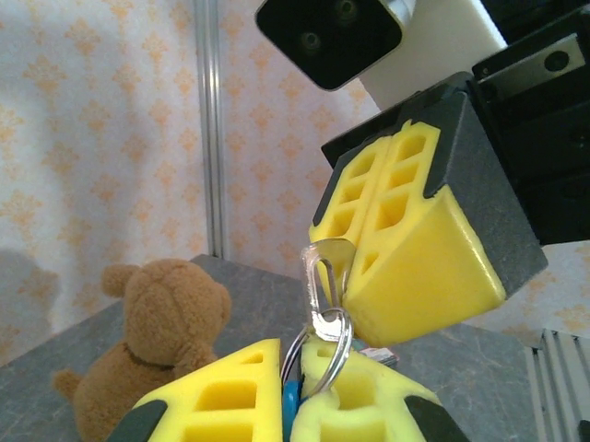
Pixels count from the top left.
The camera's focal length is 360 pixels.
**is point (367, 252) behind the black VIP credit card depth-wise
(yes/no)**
This image doesn't seem to have a black VIP credit card in it.

